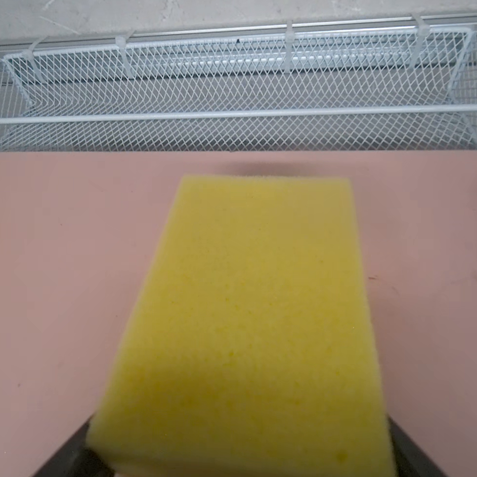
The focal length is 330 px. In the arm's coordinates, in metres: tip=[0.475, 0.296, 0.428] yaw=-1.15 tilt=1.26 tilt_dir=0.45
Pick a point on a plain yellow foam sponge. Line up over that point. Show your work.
Plain yellow foam sponge: pixel (243, 402)
Where the gripper would land: (246, 422)
Gap right in the image ≈ 0.002 m
Gap up in the image ≈ -0.003 m
Image right, in the arm's axes = (cos(yaw), sin(yaw)) = (cos(-1.15), sin(-1.15)) = (0.408, -0.913)
Image up, in the arm's axes = (-sin(yaw), cos(yaw)) = (0.913, 0.408)
Move = gap right * image right + gap up * image up = 0.002 * (0.408, -0.913) + (-0.003) * (0.913, 0.408) = (-0.002, -0.003) m
Goal = tip + move = (0.475, 0.296) + (-0.002, -0.003) = (0.473, 0.293) m
Length of the move = sqrt((-0.002)^2 + (-0.003)^2) = 0.004 m
Lined up already (within 0.02 m)? 0.004 < 0.02, so yes
